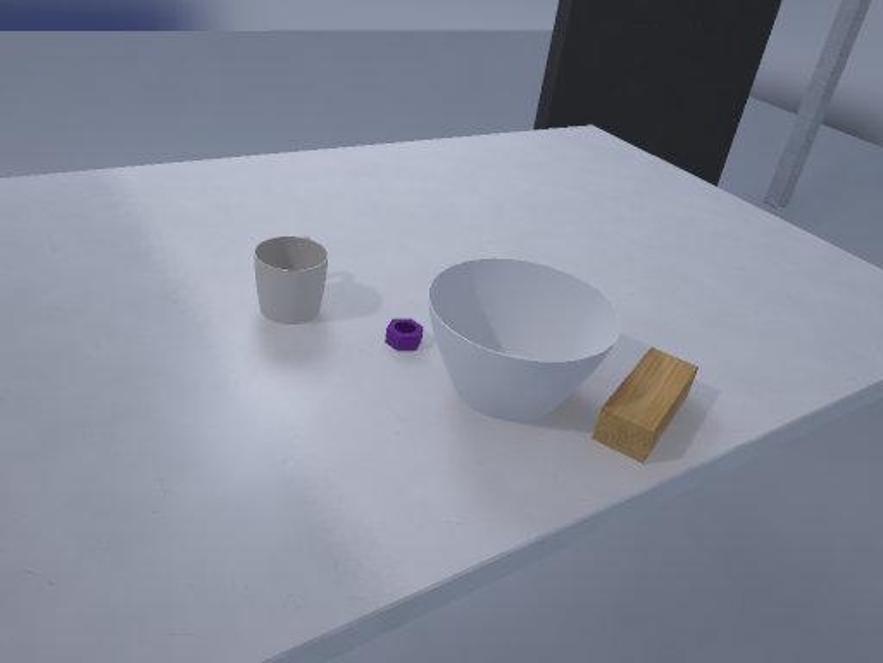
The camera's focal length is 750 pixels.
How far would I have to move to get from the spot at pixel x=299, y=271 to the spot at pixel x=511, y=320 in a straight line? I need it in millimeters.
207
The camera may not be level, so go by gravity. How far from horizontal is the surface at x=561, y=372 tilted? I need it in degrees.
76
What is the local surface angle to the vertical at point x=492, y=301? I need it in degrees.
22
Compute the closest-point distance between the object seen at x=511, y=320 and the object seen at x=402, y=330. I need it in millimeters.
34
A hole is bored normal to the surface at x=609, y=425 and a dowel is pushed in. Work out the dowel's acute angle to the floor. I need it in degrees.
0
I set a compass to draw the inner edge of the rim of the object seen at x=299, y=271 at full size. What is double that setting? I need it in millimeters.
68
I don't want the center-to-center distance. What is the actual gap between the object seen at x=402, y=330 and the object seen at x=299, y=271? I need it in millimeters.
74
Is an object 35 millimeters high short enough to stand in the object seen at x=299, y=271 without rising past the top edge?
yep
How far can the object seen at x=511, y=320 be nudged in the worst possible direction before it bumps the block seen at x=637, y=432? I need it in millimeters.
25
